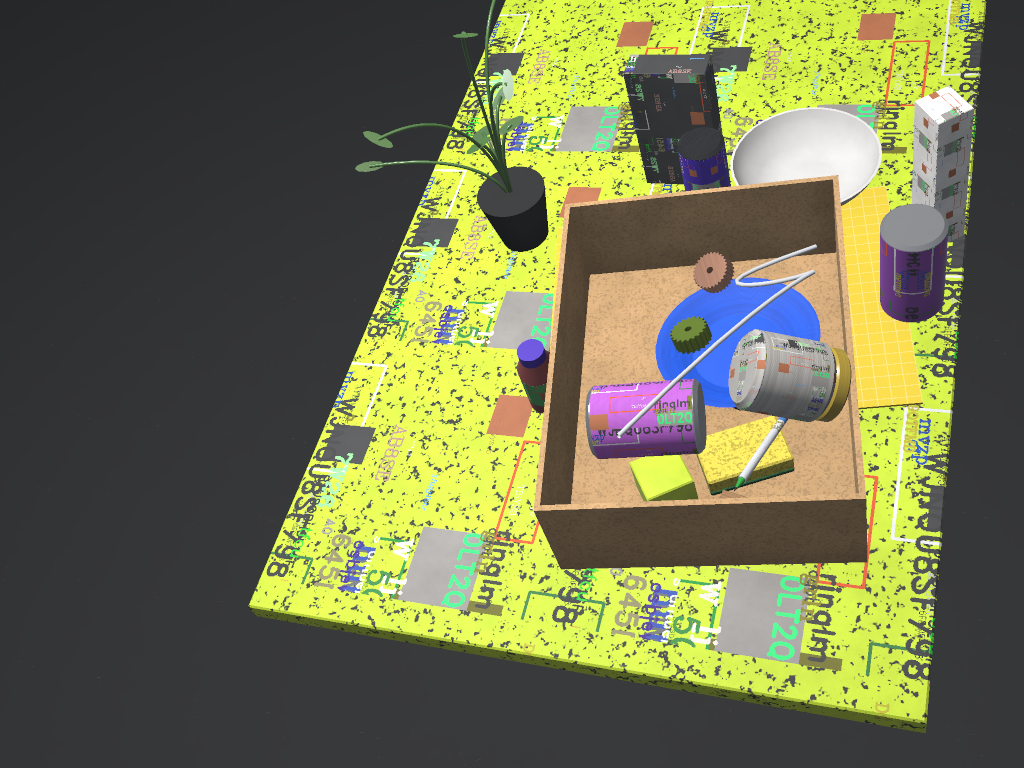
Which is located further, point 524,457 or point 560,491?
point 524,457

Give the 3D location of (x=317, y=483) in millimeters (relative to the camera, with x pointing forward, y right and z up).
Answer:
(1326, -223, -114)

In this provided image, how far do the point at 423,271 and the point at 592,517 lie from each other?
519 mm

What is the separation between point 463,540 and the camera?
1232mm

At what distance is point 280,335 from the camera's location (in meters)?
2.742

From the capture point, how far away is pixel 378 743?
2.073m

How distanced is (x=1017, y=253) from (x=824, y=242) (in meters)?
1.239

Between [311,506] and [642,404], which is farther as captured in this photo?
[311,506]

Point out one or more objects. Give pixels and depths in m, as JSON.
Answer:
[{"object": "box", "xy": [669, 107], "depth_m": 1.362}, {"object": "gear", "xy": [713, 272], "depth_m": 1.283}]

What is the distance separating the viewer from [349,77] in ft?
10.768

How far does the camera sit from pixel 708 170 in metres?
1.303

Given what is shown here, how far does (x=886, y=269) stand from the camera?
1203mm

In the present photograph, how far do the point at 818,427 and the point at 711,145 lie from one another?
1.115 ft

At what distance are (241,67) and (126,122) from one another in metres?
0.377

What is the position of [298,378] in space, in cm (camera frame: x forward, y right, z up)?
(264.6, -48.9, 1.3)

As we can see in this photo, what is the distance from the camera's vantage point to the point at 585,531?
1109 millimetres

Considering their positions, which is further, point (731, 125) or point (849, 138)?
point (731, 125)

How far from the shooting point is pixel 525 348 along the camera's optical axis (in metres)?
1.245
